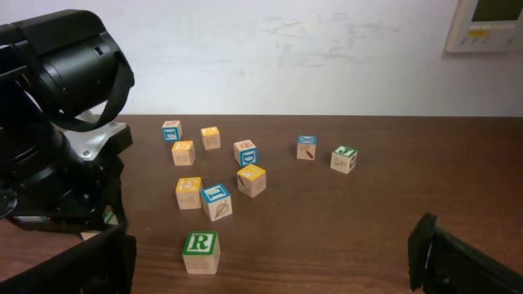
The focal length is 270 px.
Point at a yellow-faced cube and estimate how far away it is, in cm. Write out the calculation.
Pixel: (251, 175)
Edges: (251, 164), (251, 197)
Size in the image = 197 - 164 = 33 px
Physical size ≈ 4.7 cm
Depth = focal length × physical size / size in the image = 270 × 4.7 / 33 = 38.5 cm
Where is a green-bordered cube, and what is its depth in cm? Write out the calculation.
Pixel: (202, 244)
Edges: (201, 231), (201, 273)
Size in the image = 273 - 231 = 42 px
Physical size ≈ 4.2 cm
Depth = focal length × physical size / size in the image = 270 × 4.2 / 42 = 27.0 cm
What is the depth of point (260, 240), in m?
0.309
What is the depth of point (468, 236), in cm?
30.6
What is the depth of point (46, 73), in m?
0.158
